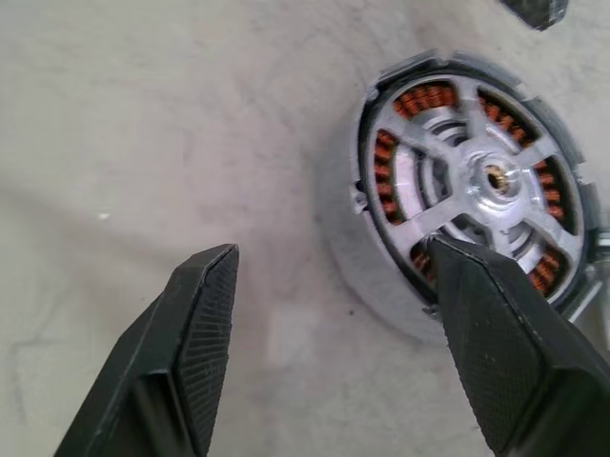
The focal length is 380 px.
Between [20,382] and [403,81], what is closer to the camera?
[20,382]

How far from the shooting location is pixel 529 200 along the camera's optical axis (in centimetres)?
12.5

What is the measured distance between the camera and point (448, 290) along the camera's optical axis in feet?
0.29

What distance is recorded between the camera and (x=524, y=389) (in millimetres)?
61

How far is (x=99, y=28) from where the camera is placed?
119 mm

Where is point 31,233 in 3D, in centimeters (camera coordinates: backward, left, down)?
(-9.6, 6.9, 0.1)

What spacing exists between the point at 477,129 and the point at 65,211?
0.13 metres

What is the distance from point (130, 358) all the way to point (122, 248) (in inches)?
1.91

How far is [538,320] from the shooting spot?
6.3 centimetres

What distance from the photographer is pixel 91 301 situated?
0.315 ft

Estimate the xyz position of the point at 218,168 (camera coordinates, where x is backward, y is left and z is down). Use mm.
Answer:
(-118, 25, -19)

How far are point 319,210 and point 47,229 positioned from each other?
0.255 ft

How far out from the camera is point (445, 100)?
12.7 centimetres

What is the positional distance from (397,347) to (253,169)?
0.07 m

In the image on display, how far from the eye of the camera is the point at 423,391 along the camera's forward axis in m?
0.12

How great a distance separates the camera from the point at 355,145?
0.372 feet

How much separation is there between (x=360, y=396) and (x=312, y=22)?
0.14 metres

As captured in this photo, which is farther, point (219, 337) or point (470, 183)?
point (470, 183)

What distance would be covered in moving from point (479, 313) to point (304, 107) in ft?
0.30

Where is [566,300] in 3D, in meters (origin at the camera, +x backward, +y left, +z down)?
(-0.125, -0.089, 0.024)
